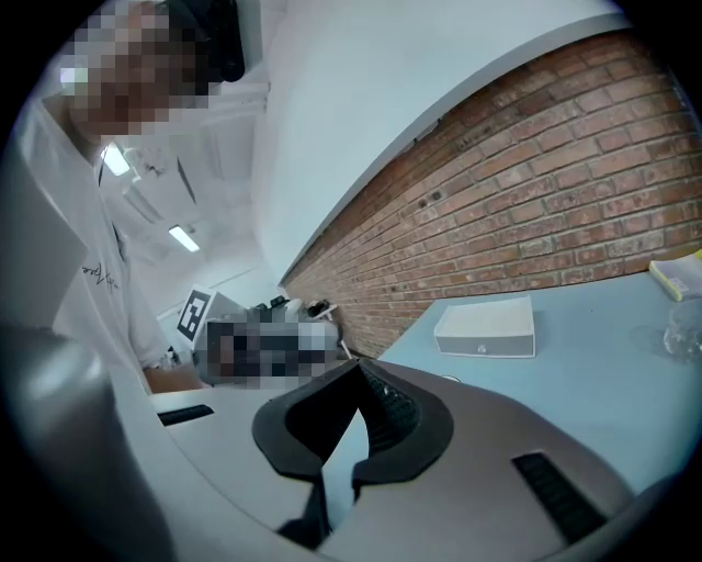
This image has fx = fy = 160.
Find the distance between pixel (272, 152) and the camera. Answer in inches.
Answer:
47.0 inches
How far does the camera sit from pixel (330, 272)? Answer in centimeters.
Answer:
156.7 centimeters
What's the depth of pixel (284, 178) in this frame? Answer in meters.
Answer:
1.208 meters
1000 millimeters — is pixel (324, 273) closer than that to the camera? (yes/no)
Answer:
no
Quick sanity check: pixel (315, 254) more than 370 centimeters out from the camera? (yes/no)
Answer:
no
